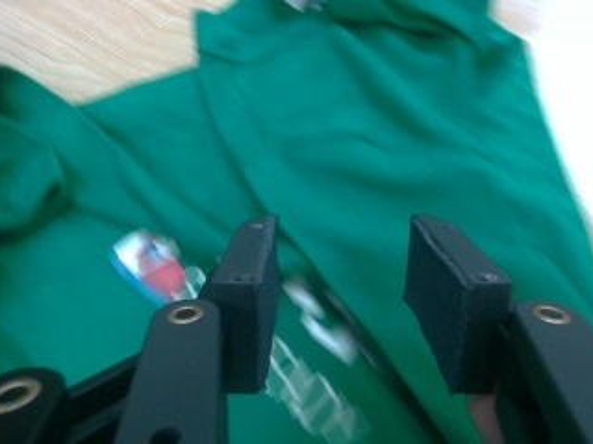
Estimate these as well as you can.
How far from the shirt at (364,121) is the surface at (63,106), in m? 0.138m
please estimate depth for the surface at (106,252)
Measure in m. 0.148m
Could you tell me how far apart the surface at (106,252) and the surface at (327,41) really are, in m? 0.147m
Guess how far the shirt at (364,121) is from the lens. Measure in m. 0.180m
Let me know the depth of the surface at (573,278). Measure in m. 0.125m
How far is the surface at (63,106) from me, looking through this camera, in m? 0.188m
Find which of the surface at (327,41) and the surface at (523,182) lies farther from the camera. The surface at (327,41)
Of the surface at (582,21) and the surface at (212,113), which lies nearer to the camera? The surface at (212,113)
